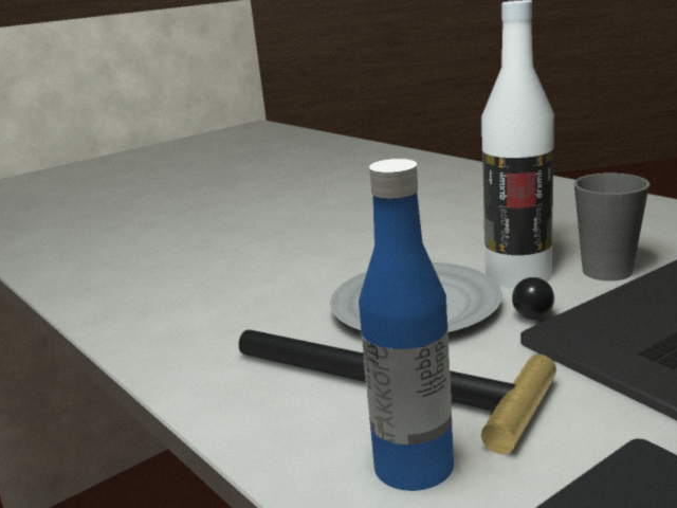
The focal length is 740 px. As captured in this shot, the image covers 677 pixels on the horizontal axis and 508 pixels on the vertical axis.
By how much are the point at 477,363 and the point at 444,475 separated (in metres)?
0.166

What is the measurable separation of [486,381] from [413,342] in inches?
5.80

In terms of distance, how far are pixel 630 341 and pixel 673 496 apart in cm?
20.5

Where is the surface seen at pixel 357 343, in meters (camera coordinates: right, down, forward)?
(0.019, 0.089, 0.738)

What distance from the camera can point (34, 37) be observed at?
1.493 metres

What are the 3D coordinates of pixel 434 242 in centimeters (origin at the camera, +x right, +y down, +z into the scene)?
(12.6, -1.5, 97.1)

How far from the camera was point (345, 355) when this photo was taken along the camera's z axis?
668 millimetres

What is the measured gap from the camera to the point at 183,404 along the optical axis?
2.183ft

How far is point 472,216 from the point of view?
105.3cm

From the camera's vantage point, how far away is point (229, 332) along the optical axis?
787mm

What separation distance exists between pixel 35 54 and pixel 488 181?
1.084 meters

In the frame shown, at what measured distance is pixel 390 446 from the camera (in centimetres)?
51.8

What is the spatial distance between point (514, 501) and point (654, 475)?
0.098 metres

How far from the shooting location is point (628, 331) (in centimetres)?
68.0

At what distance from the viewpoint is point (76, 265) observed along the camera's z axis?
3.347ft

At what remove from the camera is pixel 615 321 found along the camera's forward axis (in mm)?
702

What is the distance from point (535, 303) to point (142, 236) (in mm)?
619

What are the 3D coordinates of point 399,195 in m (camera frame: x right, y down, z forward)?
(0.038, -0.037, 0.462)
